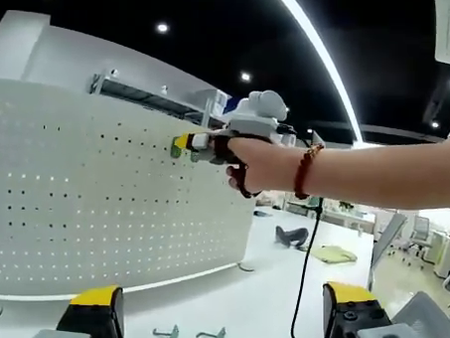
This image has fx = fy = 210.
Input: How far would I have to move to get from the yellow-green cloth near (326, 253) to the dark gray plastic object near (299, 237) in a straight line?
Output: Roughly 169 millimetres in a straight line.
